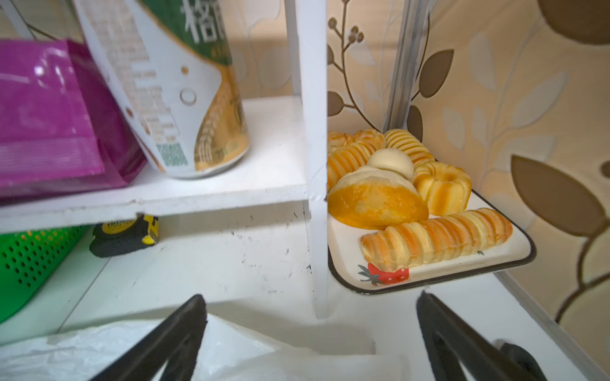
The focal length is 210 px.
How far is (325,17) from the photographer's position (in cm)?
8.4

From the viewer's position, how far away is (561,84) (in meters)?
0.231

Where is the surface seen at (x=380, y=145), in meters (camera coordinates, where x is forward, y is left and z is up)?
(0.443, -0.140, 0.077)

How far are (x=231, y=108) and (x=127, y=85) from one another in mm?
48

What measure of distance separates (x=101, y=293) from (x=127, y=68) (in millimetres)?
284

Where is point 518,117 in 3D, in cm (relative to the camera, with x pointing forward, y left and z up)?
(27.8, -26.7, 8.2)

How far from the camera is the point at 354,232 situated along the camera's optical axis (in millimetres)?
309

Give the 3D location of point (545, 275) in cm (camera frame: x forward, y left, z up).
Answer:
(26.6, -29.0, -10.6)

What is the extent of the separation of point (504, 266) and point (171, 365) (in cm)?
32.5

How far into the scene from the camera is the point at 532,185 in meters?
0.272

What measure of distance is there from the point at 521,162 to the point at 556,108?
0.068 m

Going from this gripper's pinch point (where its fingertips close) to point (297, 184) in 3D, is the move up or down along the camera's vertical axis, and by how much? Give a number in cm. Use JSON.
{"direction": "up", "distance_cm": 5.1}

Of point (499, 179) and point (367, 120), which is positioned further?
point (367, 120)

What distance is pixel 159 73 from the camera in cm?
9.8

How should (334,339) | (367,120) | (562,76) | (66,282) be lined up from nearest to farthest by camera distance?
1. (334,339)
2. (562,76)
3. (66,282)
4. (367,120)

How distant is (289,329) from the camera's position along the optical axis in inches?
8.49

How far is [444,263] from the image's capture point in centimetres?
25.8

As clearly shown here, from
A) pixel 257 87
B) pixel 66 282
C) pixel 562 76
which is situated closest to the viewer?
pixel 562 76

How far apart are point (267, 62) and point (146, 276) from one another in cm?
39.7

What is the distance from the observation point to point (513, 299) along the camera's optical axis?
0.761 ft

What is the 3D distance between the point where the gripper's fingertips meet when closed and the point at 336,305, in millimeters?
158

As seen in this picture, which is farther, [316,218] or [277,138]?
[277,138]

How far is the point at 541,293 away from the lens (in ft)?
0.892

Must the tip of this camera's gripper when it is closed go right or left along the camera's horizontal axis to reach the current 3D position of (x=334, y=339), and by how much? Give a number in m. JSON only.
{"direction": "right", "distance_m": 0.021}

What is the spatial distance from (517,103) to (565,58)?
0.058m

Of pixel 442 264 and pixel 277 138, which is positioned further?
pixel 442 264

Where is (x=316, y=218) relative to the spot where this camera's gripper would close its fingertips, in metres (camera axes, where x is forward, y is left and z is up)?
(0.047, -0.004, 0.030)
